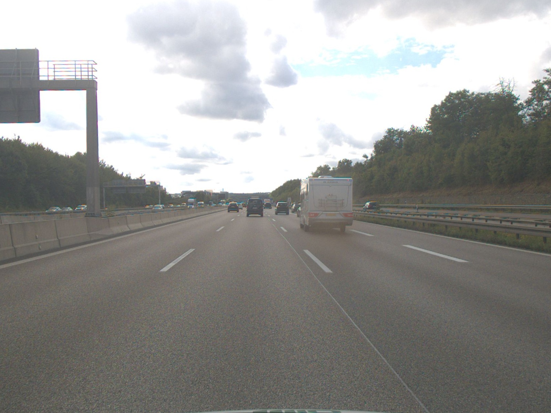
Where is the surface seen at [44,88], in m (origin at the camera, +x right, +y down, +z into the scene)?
(-12.88, -6.25, 30.84)

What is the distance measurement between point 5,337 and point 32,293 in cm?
312

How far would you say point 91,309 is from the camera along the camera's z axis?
786cm

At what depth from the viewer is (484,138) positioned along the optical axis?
246ft

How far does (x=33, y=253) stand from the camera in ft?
53.1

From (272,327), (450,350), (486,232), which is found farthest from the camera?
(486,232)

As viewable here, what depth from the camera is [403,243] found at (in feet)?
69.2

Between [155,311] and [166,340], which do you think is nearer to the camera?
[166,340]

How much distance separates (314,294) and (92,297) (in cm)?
360

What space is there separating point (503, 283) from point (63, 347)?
813 centimetres

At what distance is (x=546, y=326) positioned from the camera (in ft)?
23.0

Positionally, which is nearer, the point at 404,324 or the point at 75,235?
the point at 404,324

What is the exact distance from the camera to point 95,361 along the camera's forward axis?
5316 millimetres

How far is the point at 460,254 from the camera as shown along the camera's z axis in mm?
16776

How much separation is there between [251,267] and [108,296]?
4.69 m

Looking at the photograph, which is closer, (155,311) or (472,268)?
(155,311)

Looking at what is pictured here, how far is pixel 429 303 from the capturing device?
8.52 metres

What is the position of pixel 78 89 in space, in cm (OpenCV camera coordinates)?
(-1114, -628, 3120)

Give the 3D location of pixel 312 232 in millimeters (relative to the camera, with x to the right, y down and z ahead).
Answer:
(1872, 1246, 27957)

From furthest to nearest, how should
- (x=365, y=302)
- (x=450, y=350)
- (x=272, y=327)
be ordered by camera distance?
(x=365, y=302), (x=272, y=327), (x=450, y=350)

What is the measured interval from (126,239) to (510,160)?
55.0 metres

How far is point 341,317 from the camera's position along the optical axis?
24.6ft

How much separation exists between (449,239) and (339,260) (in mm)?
9684
